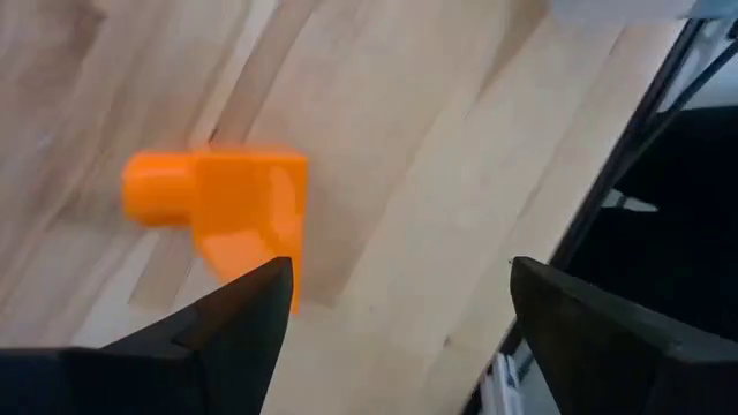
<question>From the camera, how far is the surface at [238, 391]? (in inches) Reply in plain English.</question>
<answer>Approximately 3 inches.</answer>
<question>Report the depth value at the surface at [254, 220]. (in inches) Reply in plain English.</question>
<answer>It's about 5 inches away.</answer>
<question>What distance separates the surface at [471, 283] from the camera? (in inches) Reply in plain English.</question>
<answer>It's roughly 9 inches from the lens.</answer>
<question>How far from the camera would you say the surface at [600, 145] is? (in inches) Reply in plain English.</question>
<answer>I'd say 10 inches.</answer>
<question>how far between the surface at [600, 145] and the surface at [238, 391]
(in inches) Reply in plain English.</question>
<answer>I get 10 inches.</answer>
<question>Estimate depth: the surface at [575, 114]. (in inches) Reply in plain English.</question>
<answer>Roughly 9 inches from the viewpoint.</answer>
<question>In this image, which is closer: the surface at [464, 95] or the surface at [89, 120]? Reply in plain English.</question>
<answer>The surface at [89, 120] is the nearer one.</answer>
